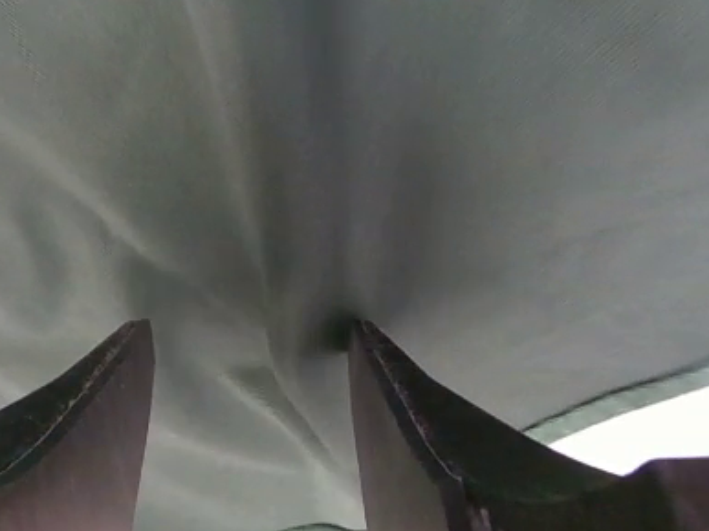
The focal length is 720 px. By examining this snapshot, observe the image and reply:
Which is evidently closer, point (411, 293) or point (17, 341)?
point (411, 293)

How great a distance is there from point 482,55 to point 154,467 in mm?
162

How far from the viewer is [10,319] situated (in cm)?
17.2

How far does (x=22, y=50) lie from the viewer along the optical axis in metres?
0.119

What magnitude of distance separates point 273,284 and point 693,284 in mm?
79

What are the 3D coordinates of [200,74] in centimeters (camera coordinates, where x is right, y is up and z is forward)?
(-2.6, 3.2, 11.6)

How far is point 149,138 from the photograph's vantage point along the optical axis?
0.127m

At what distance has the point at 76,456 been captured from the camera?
0.297 feet

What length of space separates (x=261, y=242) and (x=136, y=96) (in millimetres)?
37

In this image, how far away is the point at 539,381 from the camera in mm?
161

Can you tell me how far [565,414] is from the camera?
0.168 m

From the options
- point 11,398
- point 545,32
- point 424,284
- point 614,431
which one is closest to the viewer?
point 545,32

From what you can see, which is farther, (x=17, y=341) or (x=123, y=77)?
(x=17, y=341)

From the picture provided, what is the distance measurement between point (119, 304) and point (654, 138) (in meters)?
0.114

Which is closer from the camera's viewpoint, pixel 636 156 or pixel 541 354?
pixel 636 156

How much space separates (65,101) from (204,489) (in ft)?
0.456

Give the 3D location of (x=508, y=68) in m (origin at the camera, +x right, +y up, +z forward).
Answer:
(0.023, 0.030, 0.110)

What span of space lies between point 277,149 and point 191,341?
63 millimetres

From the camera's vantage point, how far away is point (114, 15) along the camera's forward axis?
0.112 metres

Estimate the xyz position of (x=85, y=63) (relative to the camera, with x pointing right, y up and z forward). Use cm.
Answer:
(-4.6, 3.5, 11.9)

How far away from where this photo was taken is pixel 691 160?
119 mm

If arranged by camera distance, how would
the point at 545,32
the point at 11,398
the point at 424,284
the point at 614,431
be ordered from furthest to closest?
1. the point at 11,398
2. the point at 614,431
3. the point at 424,284
4. the point at 545,32

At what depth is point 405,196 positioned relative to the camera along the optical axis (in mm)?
129
